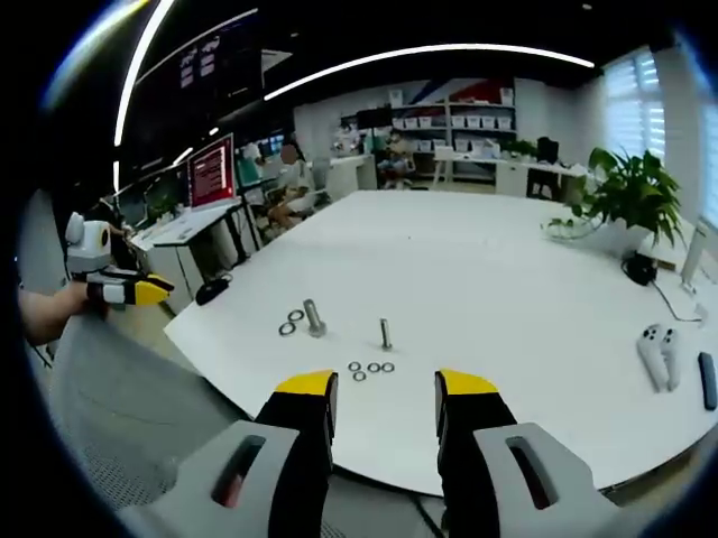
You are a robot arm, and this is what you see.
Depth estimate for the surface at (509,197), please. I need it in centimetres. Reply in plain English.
Depth: 100.1cm.

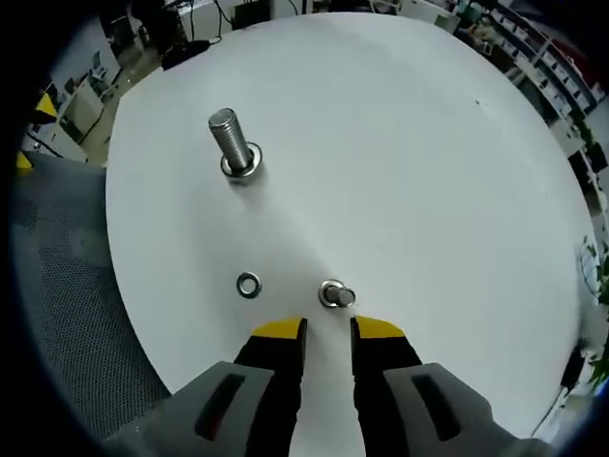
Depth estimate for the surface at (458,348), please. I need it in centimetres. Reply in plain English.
Depth: 12.3cm.

